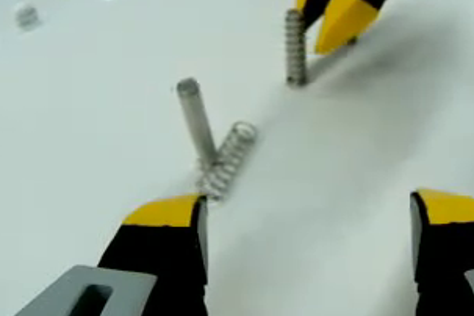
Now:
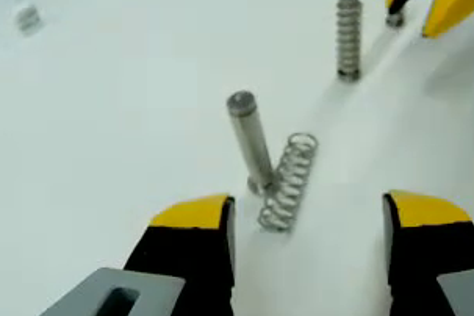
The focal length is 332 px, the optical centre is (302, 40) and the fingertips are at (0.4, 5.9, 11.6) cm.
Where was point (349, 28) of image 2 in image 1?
[296, 39]
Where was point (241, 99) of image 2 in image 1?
[187, 83]
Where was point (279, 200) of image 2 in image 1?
[218, 174]
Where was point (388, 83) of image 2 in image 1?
[332, 89]
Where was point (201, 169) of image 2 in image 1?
[167, 162]
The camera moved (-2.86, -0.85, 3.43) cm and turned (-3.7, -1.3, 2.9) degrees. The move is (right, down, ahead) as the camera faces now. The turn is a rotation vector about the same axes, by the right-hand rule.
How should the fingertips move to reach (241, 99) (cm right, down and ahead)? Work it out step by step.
Same point in image 1: (187, 83)
Lens distortion: too large to triangulate
Depth by eye ~ 12.1 cm
Right of the camera = (x - centre x) * depth / focal length = (241 - 302) * 12.1 / 332 = -2.2 cm
Down from the camera = (y - centre y) * depth / focal length = (99 - 40) * 12.1 / 332 = 2.2 cm
Offset = (right, down, depth) - fingertips = (-2.2, 2.2, 12.1) - (0.4, 5.9, 11.6) = (-2.6, -3.7, 0.5) cm
Between the fingers? no
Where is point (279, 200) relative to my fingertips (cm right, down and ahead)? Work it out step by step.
Same point in image 1: (218, 174)
Lens distortion: significant, but it mostly cancels in the depth
Without the rotation = (218, 174) rotated by (3.7, 1.3, -2.9) degrees = (234, 153)
Parallax in y = 153 - 200 = -47 px
Pixels from centre = 153 - 40 = 113 px
Depth = (focal length * move down - pixels from centre * move ahead) / parallax = (332 * (-0.85) - 113 * 3.43) / (-47) = (-282.2 - 387.59) / (-47) = -669.79 / (-47) = 14.3 cm
Right of the camera ~ -1.1 cm
Down from the camera ~ 7.5 cm
Offset = (right, down, depth) - fingertips = (-1.1, 7.5, 14.3) - (0.4, 5.9, 11.6) = (-1.5, 1.6, 2.7) cm
Between the fingers? no
